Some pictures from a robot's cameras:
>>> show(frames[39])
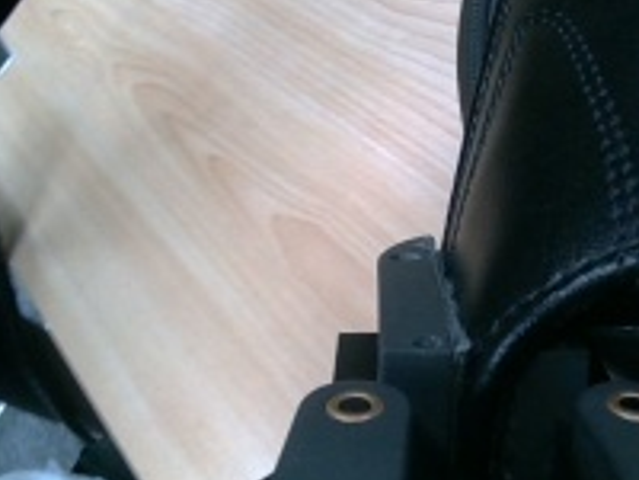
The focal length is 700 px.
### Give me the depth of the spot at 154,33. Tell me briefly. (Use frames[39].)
The distance from the camera to the spot at 154,33 is 41.9 cm.

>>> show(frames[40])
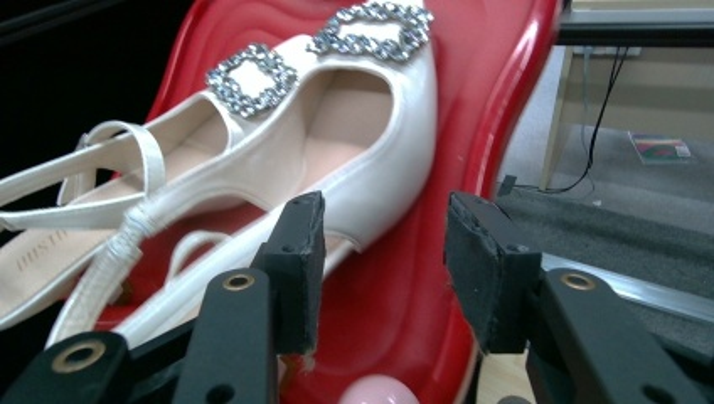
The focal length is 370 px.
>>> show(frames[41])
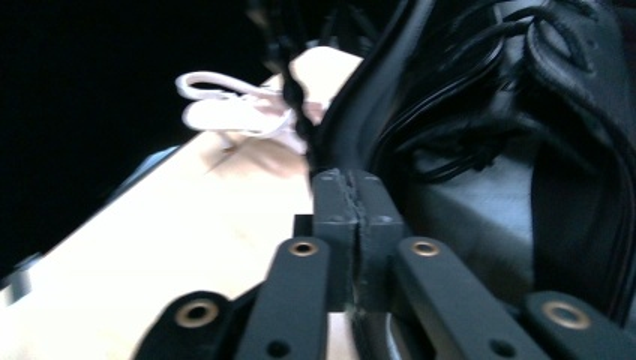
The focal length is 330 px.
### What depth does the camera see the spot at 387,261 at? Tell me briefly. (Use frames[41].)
In camera coordinates, the spot at 387,261 has a depth of 8.0 cm.

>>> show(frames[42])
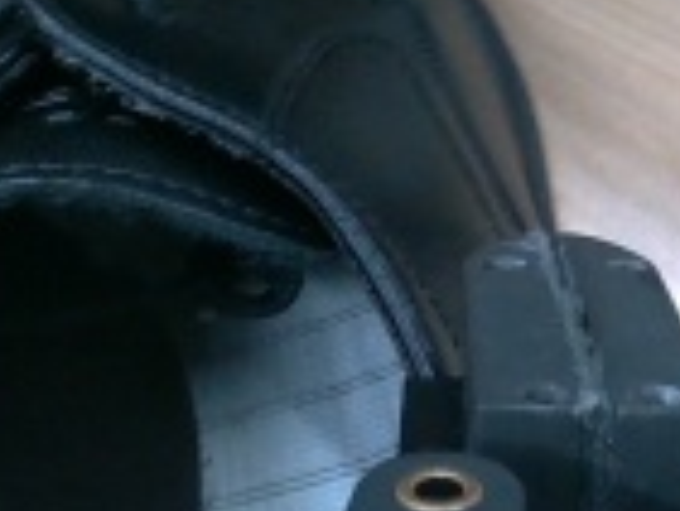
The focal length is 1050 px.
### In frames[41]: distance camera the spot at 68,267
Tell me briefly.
The distance between the lens and the spot at 68,267 is 37.6 cm.

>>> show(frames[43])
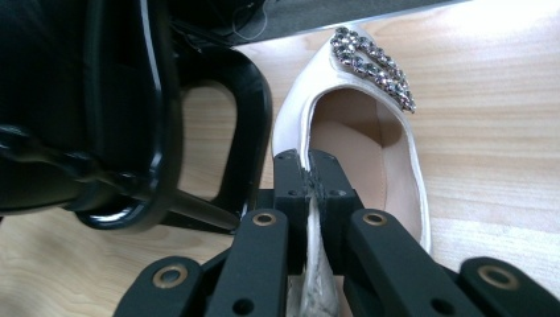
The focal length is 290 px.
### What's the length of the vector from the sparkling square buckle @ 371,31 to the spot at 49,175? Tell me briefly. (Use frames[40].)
The sparkling square buckle @ 371,31 and the spot at 49,175 sit about 18.7 cm from each other.

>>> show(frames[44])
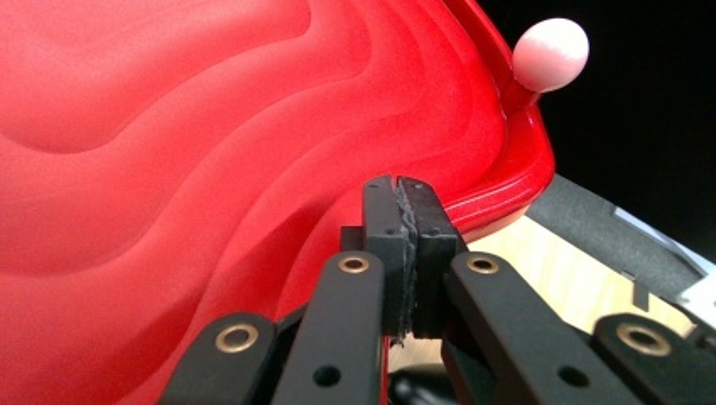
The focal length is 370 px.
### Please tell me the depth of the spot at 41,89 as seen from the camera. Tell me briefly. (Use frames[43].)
Seen from the camera, the spot at 41,89 lies at a depth of 14.2 cm.

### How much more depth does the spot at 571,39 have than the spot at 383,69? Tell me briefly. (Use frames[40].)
The spot at 571,39 is farther from the camera than the spot at 383,69 by 62.9 cm.

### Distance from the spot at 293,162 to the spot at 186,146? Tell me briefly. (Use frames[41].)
Taking depth into account, the spot at 186,146 and the spot at 293,162 are 17.1 cm apart.

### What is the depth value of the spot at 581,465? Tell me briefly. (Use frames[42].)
The spot at 581,465 is at a depth of 8.1 cm.

